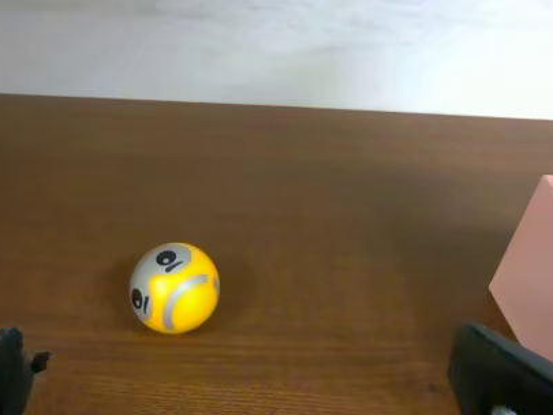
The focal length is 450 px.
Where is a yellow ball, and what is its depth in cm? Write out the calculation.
Position in the image: (175, 279)
Opposite edges: (174, 243), (174, 333)
Span in pixels = 333 - 243 = 90 px
Actual span ≈ 5.6 cm
Distance = focal length × actual span / span in pixels = 450 × 5.6 / 90 = 28.0 cm
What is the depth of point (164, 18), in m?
0.568
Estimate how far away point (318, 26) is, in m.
0.562
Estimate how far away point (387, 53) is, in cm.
57.6
